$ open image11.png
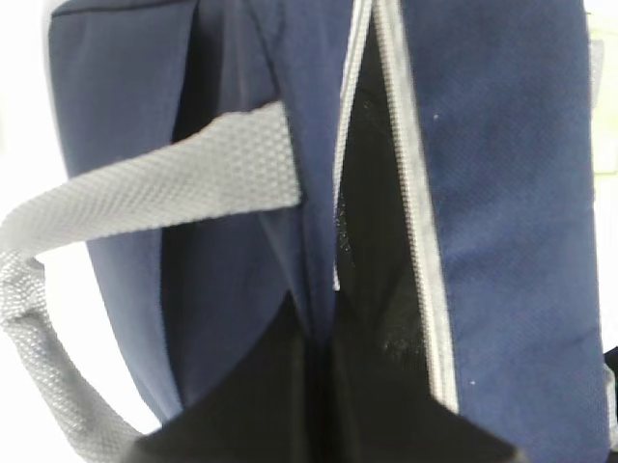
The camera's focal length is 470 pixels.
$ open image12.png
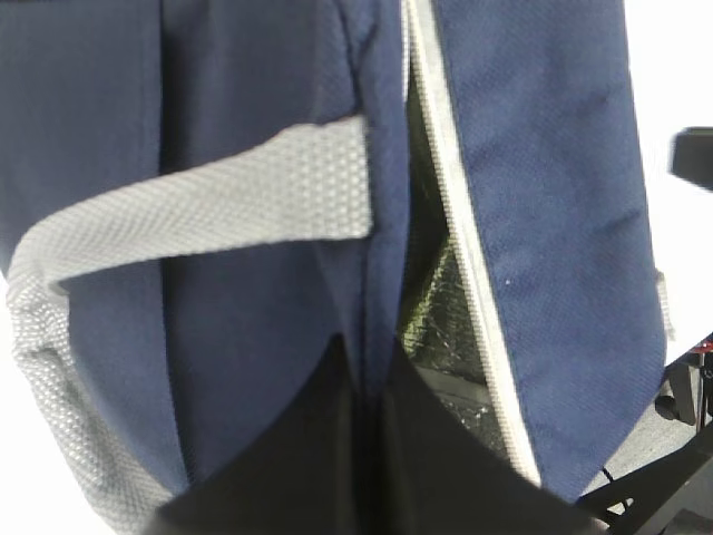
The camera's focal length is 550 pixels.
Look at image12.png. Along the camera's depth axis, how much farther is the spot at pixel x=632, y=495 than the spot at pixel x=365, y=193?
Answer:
About 413 millimeters further away.
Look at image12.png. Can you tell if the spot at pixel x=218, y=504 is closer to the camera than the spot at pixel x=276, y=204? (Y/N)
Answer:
Y
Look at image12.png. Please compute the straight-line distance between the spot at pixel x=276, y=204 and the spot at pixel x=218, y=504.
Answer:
It's about 55 millimeters.
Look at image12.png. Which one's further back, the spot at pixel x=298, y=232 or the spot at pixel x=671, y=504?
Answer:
Probably the spot at pixel x=671, y=504.
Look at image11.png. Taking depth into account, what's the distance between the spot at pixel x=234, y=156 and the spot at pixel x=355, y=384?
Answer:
About 48 millimeters, straight-line.
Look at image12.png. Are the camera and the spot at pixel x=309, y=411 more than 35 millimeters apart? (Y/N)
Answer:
Y
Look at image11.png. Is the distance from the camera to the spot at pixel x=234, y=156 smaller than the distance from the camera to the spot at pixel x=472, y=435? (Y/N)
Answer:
N
